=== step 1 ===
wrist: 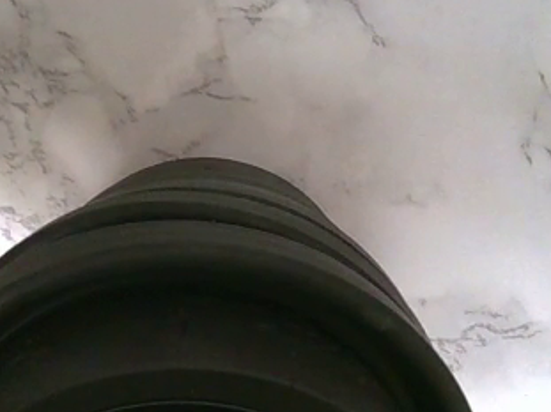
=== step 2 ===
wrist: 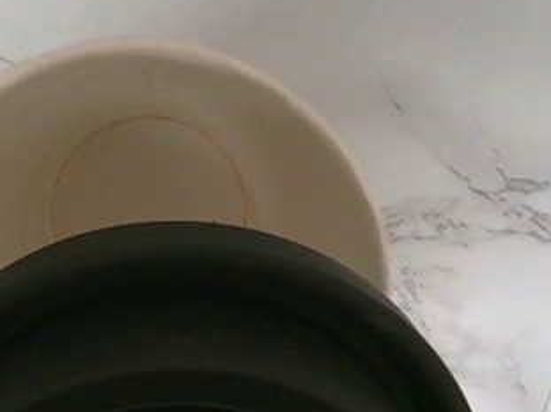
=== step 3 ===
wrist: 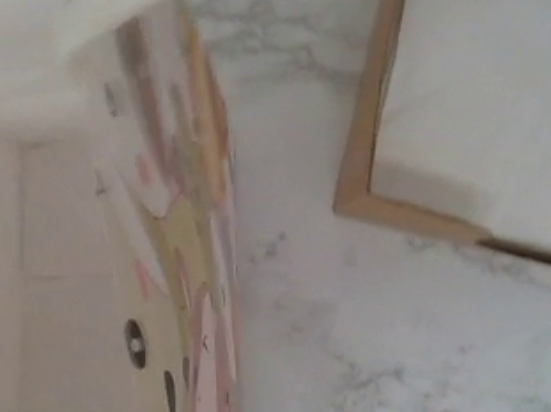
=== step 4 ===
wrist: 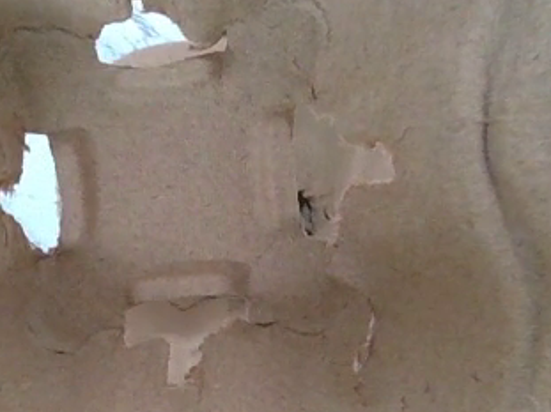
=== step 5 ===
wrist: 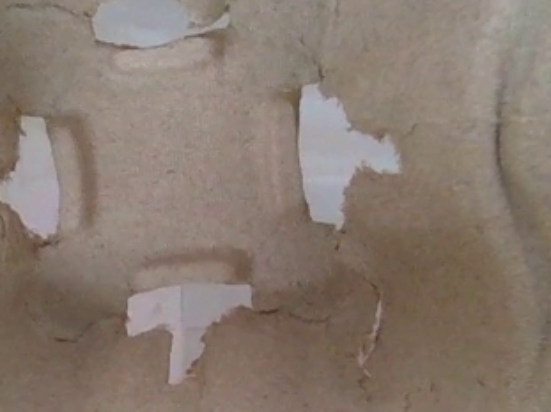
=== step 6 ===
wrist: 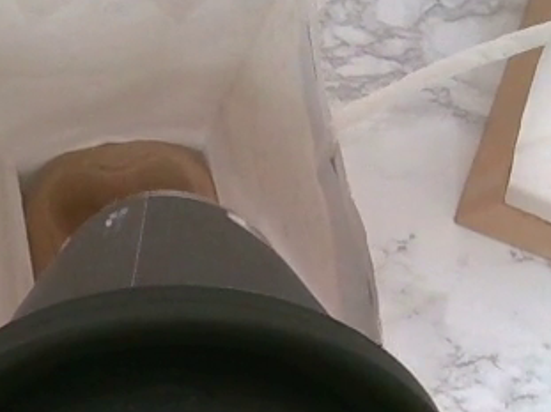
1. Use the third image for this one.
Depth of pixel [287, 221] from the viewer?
Pixel [287, 221] sits about 367 mm away.
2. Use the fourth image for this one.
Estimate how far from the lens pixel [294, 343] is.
Looks like 108 mm.
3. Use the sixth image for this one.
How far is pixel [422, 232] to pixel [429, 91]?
That's roughly 93 mm.
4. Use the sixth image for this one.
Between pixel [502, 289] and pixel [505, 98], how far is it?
It comes to 119 mm.
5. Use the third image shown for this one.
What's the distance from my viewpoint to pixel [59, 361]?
Approximately 319 mm.
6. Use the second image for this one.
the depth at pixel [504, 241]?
The camera is 239 mm from pixel [504, 241].
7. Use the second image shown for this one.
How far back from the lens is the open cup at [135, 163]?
That's 217 mm.
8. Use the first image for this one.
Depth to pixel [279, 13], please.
193 mm, roughly.
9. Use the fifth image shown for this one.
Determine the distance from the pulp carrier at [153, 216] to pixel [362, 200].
Looks like 35 mm.
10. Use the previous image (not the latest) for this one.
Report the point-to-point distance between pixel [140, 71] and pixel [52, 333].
Looks like 46 mm.
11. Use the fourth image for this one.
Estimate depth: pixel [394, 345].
Its depth is about 98 mm.
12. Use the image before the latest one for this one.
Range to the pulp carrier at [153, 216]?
Close to 117 mm.
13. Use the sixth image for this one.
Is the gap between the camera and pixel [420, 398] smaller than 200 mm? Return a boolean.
true
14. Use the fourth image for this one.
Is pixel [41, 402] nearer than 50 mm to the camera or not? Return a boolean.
false
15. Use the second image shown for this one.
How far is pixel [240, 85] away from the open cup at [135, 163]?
Estimated: 111 mm.
